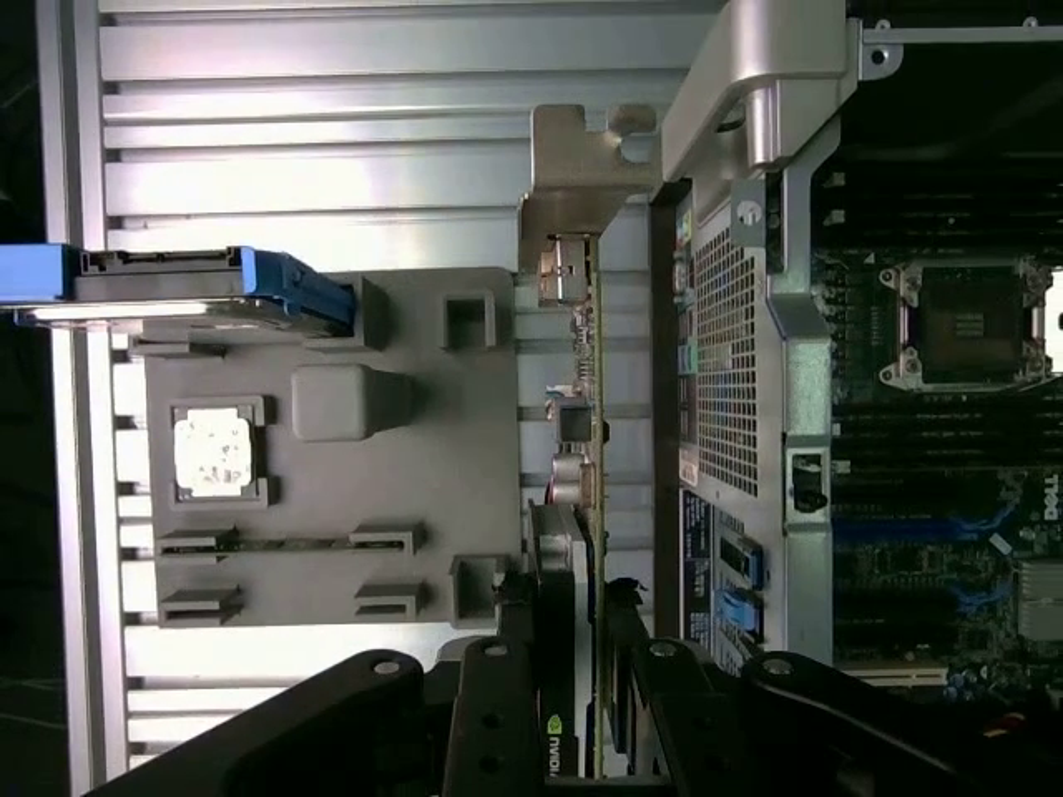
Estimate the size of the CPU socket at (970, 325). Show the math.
True size ≈ 8.2 cm
Opposite edges: (896, 325), (1043, 325)
Size in the image = 1043 − 896 = 147 px
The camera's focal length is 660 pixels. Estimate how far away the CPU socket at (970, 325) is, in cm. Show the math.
Distance from the camera = focal length × true size / size in the image = 660 × 8.2 / 147 = 36.8 cm
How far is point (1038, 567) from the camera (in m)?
0.367
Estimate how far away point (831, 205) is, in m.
0.357
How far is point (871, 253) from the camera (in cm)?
36.7
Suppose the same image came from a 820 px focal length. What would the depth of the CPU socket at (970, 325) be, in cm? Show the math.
Distance from the camera = focal length × true size / size in the image = 820 × 8.2 / 147 = 45.7 cm
